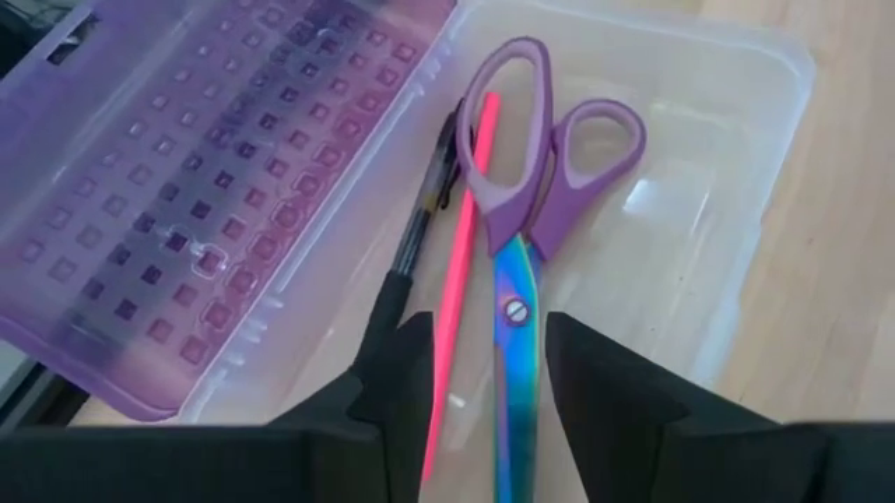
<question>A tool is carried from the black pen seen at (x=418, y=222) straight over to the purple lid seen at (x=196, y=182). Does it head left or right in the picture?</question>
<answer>left</answer>
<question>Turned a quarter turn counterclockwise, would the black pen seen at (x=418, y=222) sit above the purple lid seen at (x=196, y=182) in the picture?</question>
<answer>yes</answer>
